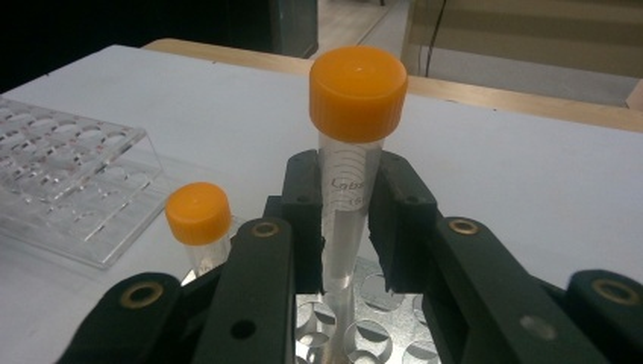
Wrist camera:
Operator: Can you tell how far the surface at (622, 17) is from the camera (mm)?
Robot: 1142
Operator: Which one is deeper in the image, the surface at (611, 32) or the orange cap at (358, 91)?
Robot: surface at (611, 32)
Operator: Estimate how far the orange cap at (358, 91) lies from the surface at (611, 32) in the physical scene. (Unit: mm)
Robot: 1607
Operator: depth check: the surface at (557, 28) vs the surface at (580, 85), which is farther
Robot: surface at (580, 85)
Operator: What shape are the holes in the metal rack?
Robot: Round
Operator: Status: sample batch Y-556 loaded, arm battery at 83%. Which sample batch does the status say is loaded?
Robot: The loaded sample batch is Y-556.
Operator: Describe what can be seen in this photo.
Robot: A dark gripper has a clear tube with an orange cap between its fingers, above a metal rack on a white tabletop. Another orange-capped tube stands to the left, and a clear plastic rack sits at the far left. The table has a wooden edge, and part of a room is visible behind it.
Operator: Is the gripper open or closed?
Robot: The gripper is closed on a tube.
